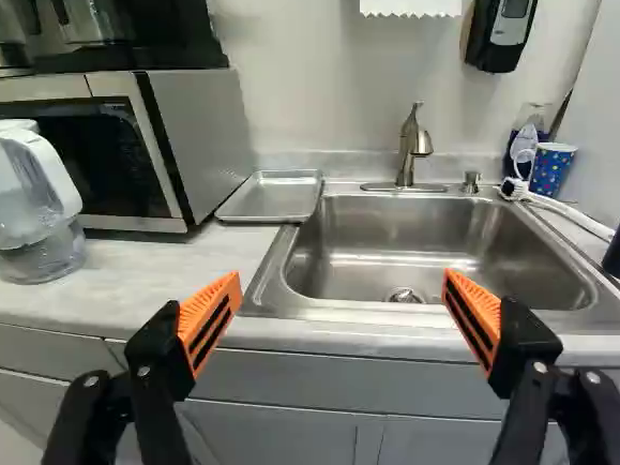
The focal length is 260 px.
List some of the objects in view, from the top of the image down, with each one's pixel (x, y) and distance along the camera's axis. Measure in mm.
- clear plastic bottle: [537, 115]; 699 mm
- silver faucet: [414, 141]; 529 mm
- polka dot paper cup: [553, 162]; 638 mm
- white dish brush: [511, 189]; 687 mm
- metal tray: [268, 196]; 758 mm

